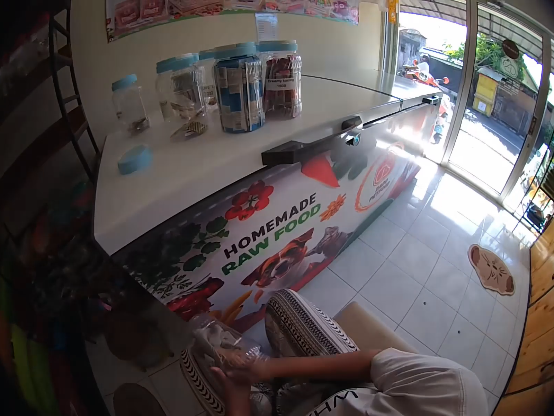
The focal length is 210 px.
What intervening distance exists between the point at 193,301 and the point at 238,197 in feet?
1.072

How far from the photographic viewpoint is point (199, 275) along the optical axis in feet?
1.574

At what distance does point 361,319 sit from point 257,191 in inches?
18.29

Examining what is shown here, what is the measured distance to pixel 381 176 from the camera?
94.0cm

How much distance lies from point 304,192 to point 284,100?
25.3 centimetres

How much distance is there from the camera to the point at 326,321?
50.0 centimetres

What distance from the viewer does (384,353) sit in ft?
1.009

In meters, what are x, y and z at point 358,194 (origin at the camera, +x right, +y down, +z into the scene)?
(0.337, -0.057, 0.840)

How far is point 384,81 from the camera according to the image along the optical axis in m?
1.994

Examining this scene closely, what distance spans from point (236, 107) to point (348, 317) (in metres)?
0.623

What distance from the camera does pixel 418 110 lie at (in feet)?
3.026

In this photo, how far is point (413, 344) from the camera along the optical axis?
28.07 inches

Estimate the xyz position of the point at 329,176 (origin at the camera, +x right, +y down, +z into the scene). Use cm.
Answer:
(15.9, -9.7, 62.7)

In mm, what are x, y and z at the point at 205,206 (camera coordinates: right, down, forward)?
(-139, -4, 396)

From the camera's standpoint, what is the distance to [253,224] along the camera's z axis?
0.517 meters

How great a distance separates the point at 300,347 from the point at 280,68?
0.667 metres

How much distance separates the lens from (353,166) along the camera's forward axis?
69.3 cm
